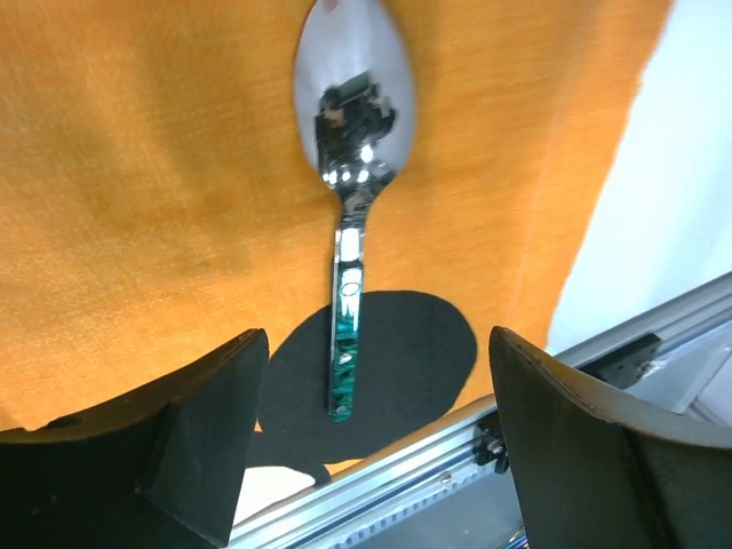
Query: Measure the point at (490, 257) to the point at (176, 223), straight line. (Unit: metres)
Result: 0.152 m
Query: How much farther away does the point at (351, 325) sit than the point at (176, 223) in metres?
Result: 0.062 m
Query: If I'm looking through this camera, how far away is the point at (335, 358) in metres?
Result: 0.220 m
Query: Depth estimate for the point at (232, 44), please. (Unit: metres)
Result: 0.122 m
Query: The point at (492, 307) — depth in metres?
Result: 0.261 m
Query: Please report the distance between the lens and the point at (615, 343). (Unit: metres)
Result: 0.390 m
Query: Based on this photo, what's the distance between the point at (335, 358) and the point at (351, 325) in metres?
Result: 0.022 m
Query: Quick one: depth of the point at (490, 257) in metres?
Result: 0.232 m
